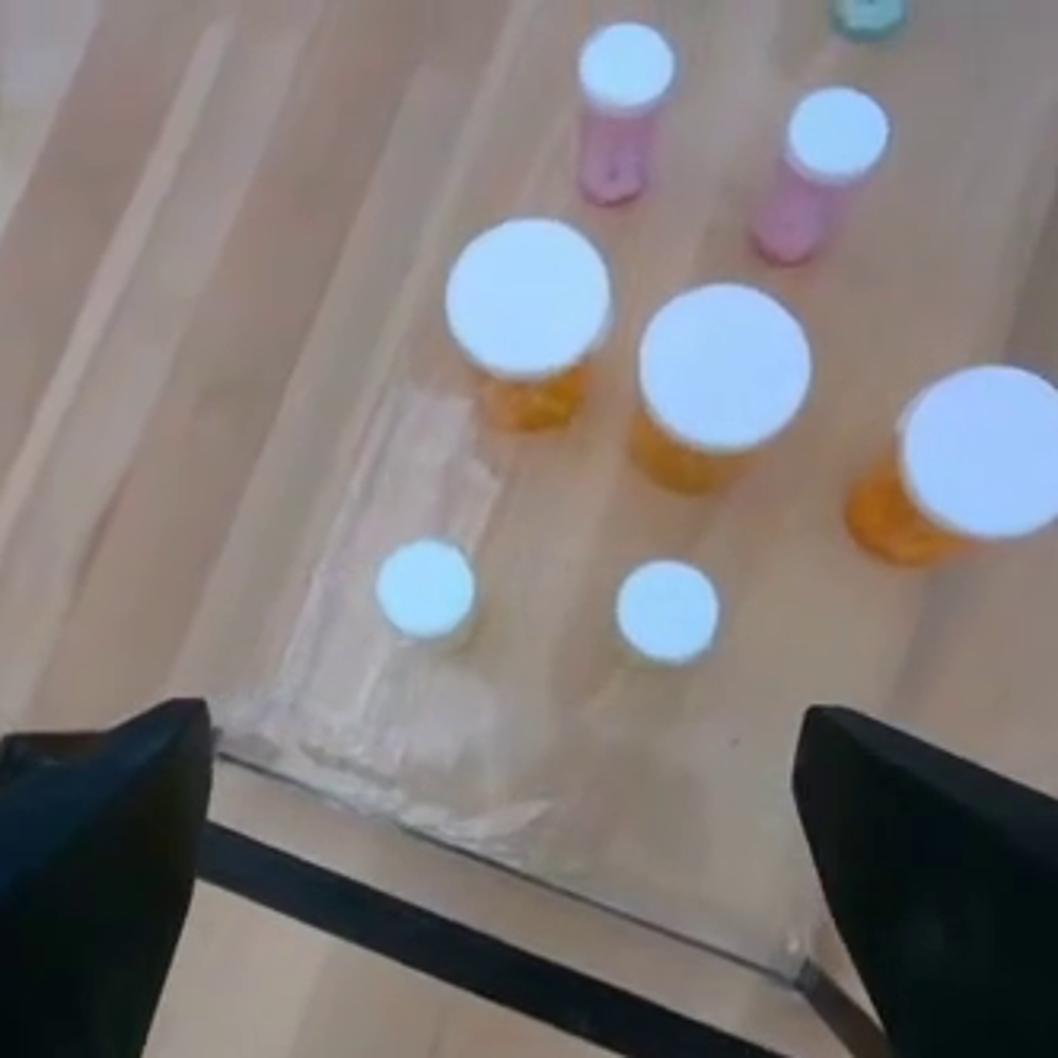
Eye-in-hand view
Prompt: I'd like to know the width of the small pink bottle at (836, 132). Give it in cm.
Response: 2.2

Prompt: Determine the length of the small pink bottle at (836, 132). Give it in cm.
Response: 5.8

